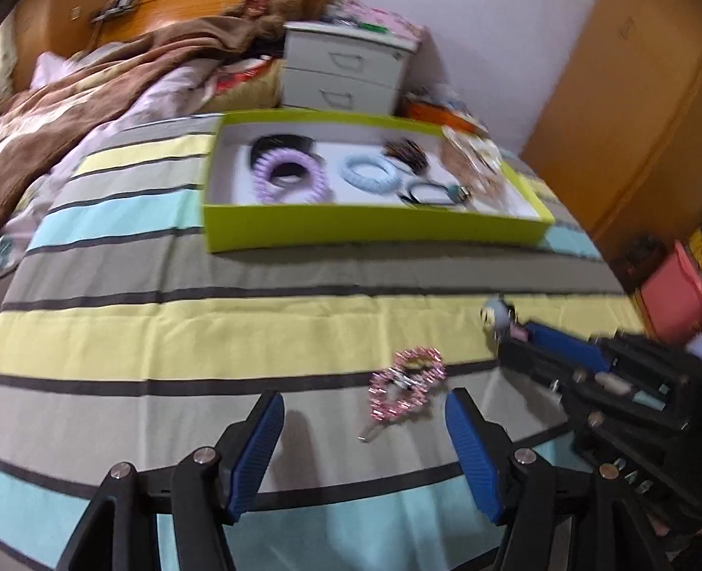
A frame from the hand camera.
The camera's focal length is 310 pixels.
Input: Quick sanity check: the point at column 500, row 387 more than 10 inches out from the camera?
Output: No
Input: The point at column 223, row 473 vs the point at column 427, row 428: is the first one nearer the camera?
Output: Yes
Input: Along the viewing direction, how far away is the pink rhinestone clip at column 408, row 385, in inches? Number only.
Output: 5.4
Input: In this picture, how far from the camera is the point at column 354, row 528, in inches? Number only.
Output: 3.8
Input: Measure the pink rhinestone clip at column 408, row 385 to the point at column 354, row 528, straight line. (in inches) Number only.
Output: 2.8
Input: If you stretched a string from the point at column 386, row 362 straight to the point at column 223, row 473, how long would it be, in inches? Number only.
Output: 3.9
